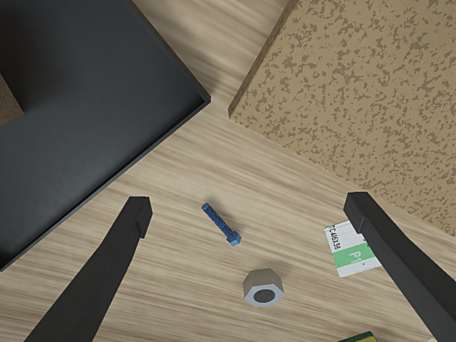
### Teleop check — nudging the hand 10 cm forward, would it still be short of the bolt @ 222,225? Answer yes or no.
No.

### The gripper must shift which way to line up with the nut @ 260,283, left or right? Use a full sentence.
The nut @ 260,283 is positioned to the gripper's right.

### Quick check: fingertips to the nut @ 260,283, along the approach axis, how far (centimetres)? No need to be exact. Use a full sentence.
In the gripper's forward direction, the gap from the tips to the nut @ 260,283 measures 7 cm.

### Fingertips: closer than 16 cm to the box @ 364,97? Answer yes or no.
Yes.

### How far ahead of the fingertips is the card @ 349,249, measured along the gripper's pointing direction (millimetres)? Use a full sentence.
For the fingertips to be even with the card @ 349,249, the arm must advance 89 mm.

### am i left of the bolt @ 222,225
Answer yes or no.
No.

